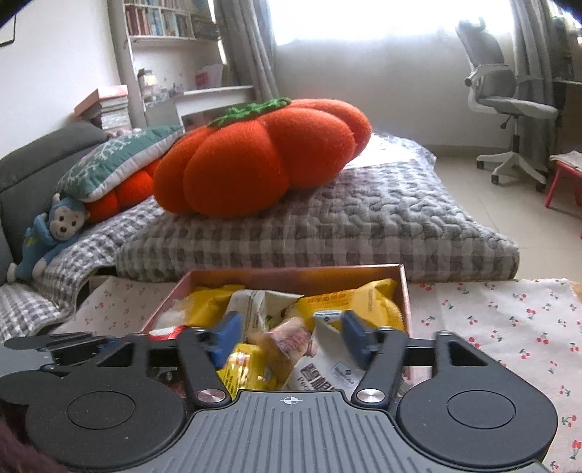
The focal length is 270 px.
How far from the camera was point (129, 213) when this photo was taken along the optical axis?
0.59m

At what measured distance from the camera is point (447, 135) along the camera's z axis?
1692mm

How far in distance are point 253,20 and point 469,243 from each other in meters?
2.15

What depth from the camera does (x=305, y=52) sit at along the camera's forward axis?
5.403ft

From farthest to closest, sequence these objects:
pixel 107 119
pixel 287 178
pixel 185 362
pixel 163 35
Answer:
1. pixel 163 35
2. pixel 107 119
3. pixel 287 178
4. pixel 185 362

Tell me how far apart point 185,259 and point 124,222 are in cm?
30.0

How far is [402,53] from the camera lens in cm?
144.9

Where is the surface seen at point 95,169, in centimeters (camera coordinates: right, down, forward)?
(-48.5, -20.1, 52.0)

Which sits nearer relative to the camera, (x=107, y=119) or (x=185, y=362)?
(x=185, y=362)

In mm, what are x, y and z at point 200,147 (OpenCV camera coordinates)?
(-125, -141, 337)

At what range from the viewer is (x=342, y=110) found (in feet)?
1.20

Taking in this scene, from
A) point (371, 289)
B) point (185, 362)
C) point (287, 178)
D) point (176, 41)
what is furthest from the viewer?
point (176, 41)

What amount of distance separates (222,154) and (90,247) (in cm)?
39.3

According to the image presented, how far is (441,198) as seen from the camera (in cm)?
31.9

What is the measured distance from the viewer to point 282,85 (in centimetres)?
181.9

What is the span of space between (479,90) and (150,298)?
1789 mm

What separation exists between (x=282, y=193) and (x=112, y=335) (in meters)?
0.31

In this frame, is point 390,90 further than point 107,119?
Yes

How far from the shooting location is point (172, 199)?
374mm

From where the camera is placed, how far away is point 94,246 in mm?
467

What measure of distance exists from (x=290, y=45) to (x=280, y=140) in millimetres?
1964

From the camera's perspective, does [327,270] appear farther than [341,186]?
No

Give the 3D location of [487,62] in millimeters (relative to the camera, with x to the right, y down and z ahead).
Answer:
(1202, -1159, 1021)
